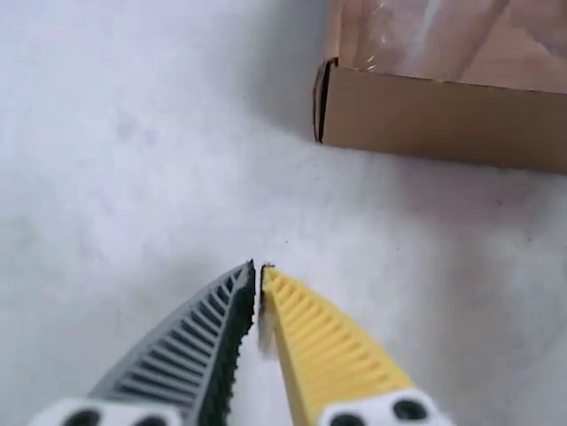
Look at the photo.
Please tell me the depth of the spot at pixel (287, 122) as seen from the camera.
=> From the viewpoint of this photo, the spot at pixel (287, 122) is 19.7 cm away.
Guess how far the spot at pixel (351, 379) is from the lens.
=> The spot at pixel (351, 379) appears at a camera distance of 8.5 cm.
Does the spot at pixel (314, 60) lie beyond 11 cm of the camera? (Y/N)
=> Y
Calculate the distance from the spot at pixel (314, 60) to the spot at pixel (513, 191).
=> The 3D distance between the spot at pixel (314, 60) and the spot at pixel (513, 191) comes to 11.7 cm.
